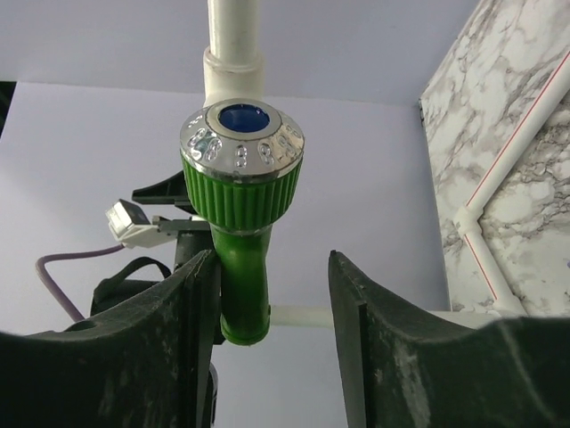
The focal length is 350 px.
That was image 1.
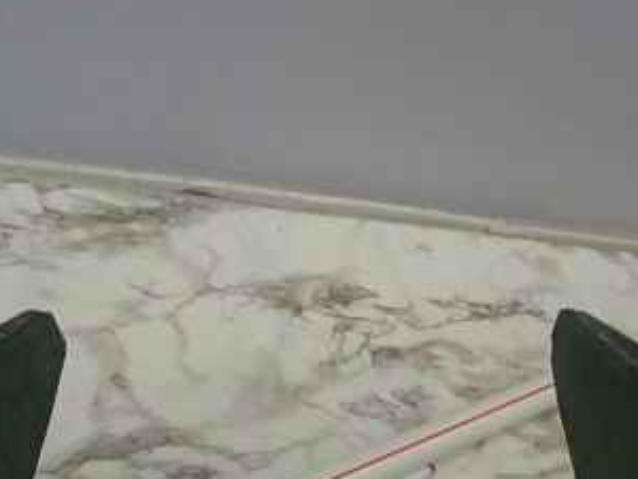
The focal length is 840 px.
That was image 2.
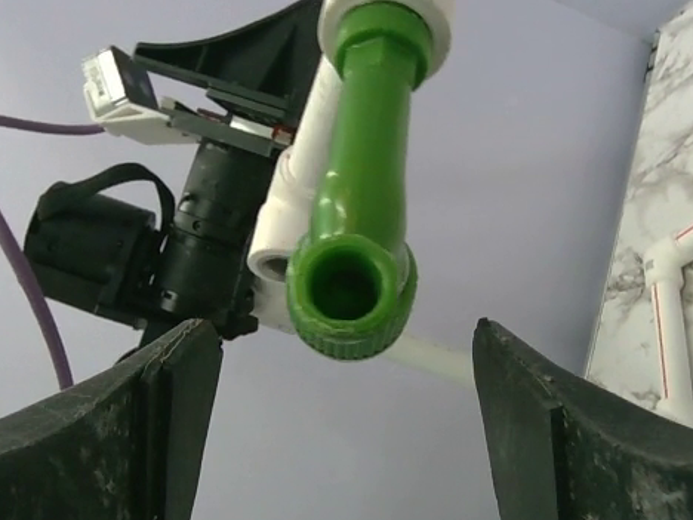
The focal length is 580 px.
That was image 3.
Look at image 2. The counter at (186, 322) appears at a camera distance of 0.57 metres.
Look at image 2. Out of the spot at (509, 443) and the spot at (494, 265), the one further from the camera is the spot at (494, 265).
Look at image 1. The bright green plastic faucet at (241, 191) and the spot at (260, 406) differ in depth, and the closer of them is the bright green plastic faucet at (241, 191).
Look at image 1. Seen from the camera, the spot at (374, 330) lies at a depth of 0.08 metres.
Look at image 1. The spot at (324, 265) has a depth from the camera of 0.70 metres.
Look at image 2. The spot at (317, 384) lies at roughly 0.57 metres from the camera.
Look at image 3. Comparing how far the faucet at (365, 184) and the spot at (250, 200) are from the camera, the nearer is the faucet at (365, 184).
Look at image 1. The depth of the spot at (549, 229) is 0.43 metres.
